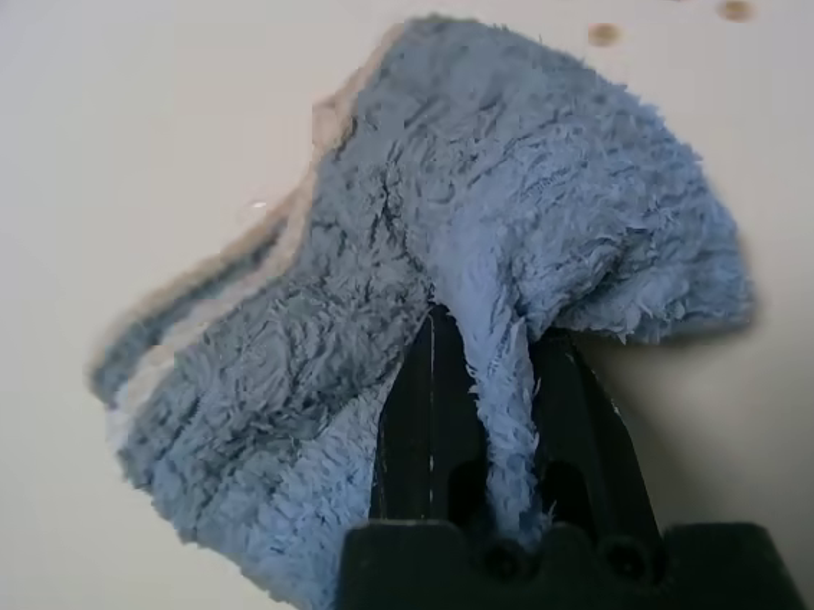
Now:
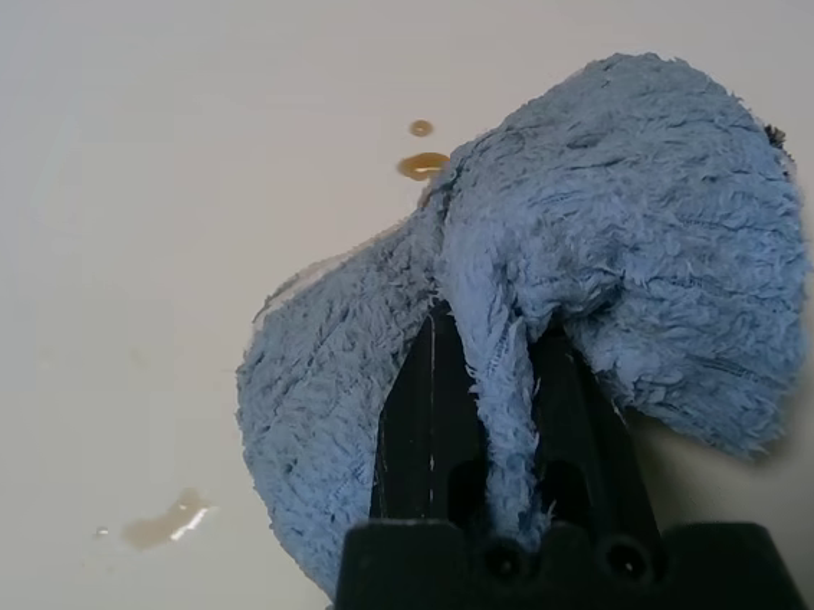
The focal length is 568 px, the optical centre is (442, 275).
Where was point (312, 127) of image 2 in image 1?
out of view
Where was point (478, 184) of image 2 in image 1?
moved
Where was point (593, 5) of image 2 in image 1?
out of view
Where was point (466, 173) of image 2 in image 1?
moved
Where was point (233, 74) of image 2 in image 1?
out of view
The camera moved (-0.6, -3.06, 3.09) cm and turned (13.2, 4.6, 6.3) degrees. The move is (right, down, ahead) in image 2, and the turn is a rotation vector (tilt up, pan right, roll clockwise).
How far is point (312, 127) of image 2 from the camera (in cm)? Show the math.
In image 1: out of view, so can't triangulate
Depth by eye ~ 20.1 cm
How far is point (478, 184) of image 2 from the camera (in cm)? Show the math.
In image 1: it moved, so can't triangulate
Depth by eye ~ 11.0 cm
